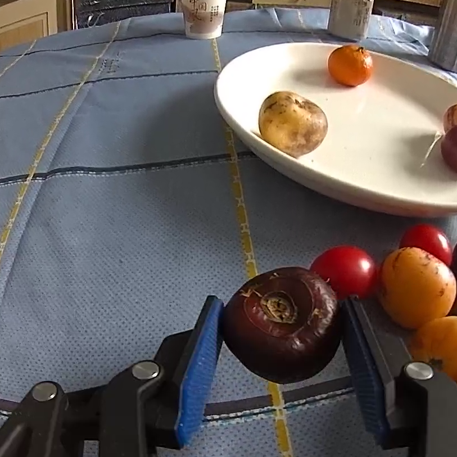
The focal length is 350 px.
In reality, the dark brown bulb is four centimetres wide.
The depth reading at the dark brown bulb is eleven centimetres.
